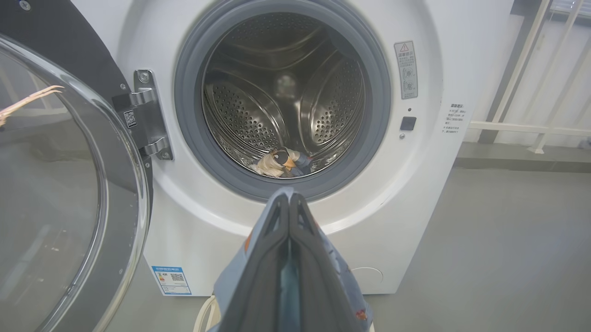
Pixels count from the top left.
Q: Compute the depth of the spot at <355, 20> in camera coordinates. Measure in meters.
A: about 0.265 m
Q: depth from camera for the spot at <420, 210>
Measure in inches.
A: about 15.5 in
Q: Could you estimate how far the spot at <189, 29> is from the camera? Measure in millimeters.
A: about 263 mm
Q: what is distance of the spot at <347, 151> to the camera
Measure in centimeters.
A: about 38.7 cm
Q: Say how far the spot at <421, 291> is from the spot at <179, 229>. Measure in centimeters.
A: about 55.4 cm
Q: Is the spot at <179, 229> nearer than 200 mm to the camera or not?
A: no
